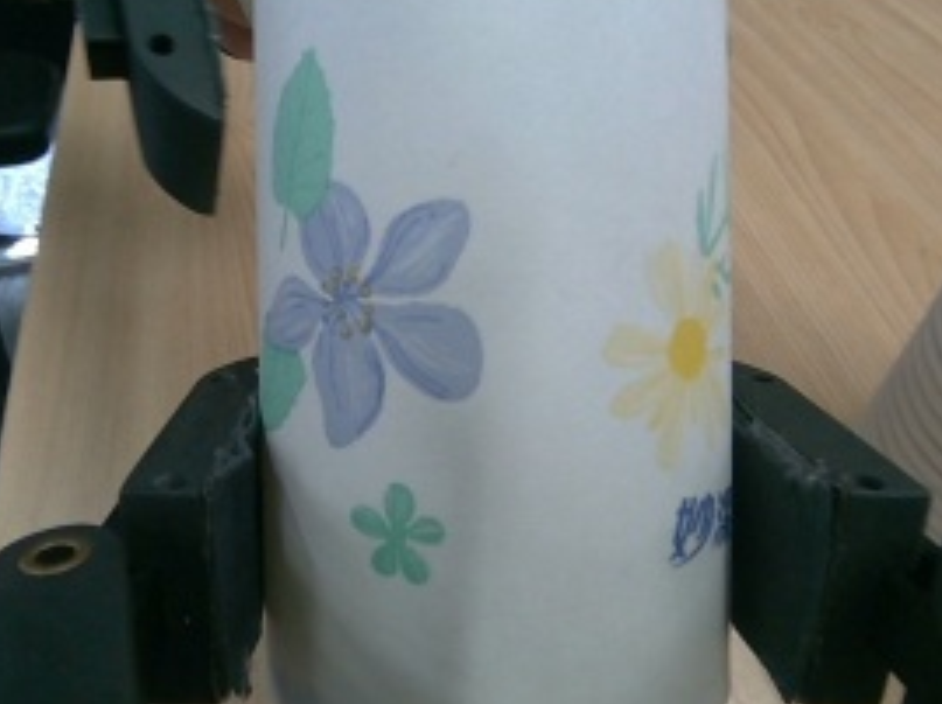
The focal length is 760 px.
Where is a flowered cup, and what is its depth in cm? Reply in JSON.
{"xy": [495, 211], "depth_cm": 6.6}
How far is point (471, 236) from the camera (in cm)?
6.6
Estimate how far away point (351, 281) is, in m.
0.069
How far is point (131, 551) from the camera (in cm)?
6.6
